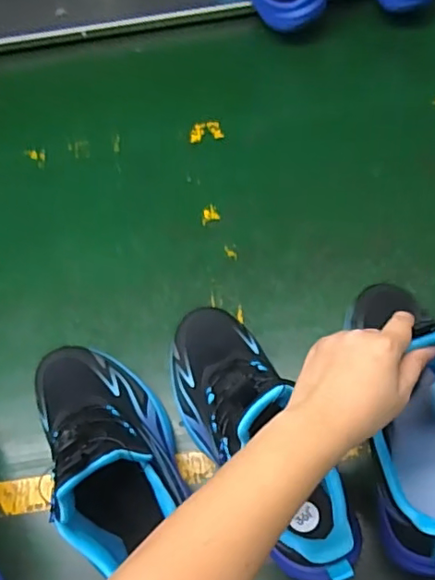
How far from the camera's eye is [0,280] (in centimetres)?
68.1

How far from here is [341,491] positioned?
1.328ft

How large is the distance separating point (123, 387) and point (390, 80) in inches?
21.97

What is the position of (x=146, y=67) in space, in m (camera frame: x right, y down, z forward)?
(-0.091, -0.292, 0.835)

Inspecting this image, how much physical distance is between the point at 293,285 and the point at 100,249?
0.745ft

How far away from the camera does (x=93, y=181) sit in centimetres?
73.8

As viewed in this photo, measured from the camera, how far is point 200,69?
0.827 metres

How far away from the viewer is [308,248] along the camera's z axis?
2.109 feet

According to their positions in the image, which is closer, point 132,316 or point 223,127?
point 132,316

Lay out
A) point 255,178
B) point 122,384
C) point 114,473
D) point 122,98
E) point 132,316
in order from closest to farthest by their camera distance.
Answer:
point 114,473 → point 122,384 → point 132,316 → point 255,178 → point 122,98

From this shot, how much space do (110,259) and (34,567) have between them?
33.6 cm

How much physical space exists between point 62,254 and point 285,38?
0.445m

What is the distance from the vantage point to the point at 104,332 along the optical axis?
61.8cm

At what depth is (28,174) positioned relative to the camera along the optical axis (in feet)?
2.511

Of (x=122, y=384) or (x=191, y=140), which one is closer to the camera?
(x=122, y=384)

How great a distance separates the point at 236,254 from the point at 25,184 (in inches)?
11.53

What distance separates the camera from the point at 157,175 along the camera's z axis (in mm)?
728

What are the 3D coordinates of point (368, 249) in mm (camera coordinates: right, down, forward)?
(174, -44, 634)

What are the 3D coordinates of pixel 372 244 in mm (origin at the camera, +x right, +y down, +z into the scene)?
(179, -51, 636)

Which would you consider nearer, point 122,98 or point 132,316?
point 132,316

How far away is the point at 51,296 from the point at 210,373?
0.786 ft

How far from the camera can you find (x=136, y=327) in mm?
616

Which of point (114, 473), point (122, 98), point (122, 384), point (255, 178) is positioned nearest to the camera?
point (114, 473)
